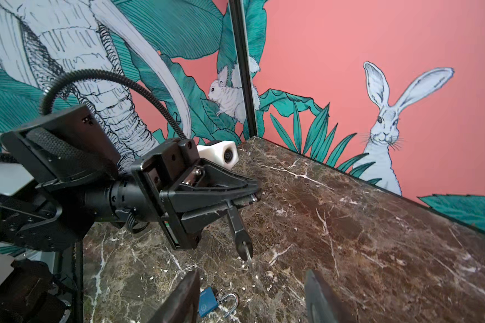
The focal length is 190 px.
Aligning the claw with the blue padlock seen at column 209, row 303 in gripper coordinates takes 7.4 cm left and 27.3 cm down.
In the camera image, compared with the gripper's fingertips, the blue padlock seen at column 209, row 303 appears lower.
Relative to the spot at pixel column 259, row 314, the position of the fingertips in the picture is higher.
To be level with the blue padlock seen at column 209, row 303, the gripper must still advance 14.8 cm.
